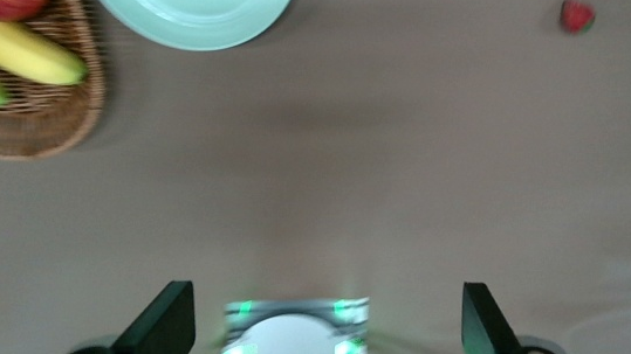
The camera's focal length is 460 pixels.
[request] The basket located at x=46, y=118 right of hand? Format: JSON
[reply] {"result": false}
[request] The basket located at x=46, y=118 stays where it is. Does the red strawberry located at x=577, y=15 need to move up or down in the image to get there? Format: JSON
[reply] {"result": "down"}
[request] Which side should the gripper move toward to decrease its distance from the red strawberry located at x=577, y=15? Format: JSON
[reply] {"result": "right"}
